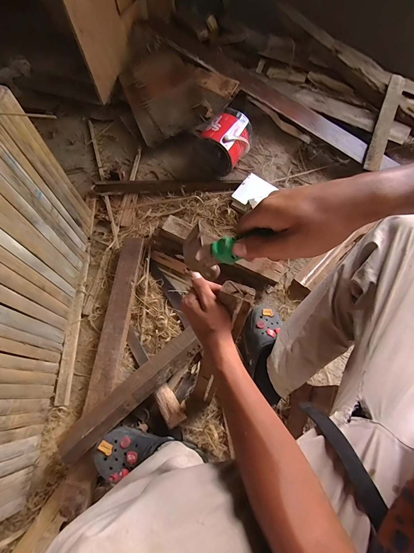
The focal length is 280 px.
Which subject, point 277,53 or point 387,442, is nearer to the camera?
point 387,442

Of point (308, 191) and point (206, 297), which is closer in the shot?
point (308, 191)

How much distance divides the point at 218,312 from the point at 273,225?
18.7cm

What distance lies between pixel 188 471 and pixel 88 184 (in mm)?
978

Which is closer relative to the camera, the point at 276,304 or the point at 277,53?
the point at 276,304

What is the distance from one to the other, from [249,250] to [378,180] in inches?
4.93

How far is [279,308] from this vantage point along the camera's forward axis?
0.820 m

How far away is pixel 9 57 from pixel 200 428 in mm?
1708

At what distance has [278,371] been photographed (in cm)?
61.3

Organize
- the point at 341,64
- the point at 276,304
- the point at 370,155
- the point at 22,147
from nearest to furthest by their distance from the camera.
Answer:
1. the point at 22,147
2. the point at 276,304
3. the point at 370,155
4. the point at 341,64

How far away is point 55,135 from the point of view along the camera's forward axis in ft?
3.709

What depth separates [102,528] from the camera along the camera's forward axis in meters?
0.242

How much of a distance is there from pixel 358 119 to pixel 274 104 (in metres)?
0.311

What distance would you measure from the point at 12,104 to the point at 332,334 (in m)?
0.787

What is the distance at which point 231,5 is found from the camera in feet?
4.364

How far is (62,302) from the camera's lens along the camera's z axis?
2.449ft

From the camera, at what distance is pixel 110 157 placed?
3.511 ft

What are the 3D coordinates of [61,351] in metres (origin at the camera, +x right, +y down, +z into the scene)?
(-0.389, 0.200, 0.743)

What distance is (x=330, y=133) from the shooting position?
3.300 ft

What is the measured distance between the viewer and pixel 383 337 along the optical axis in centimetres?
43.7

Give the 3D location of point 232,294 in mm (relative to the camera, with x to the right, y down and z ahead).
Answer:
(37, 27, 403)

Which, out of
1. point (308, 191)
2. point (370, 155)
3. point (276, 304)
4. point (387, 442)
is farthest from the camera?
point (370, 155)

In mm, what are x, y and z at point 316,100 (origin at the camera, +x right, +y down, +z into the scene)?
(419, -673, 1062)
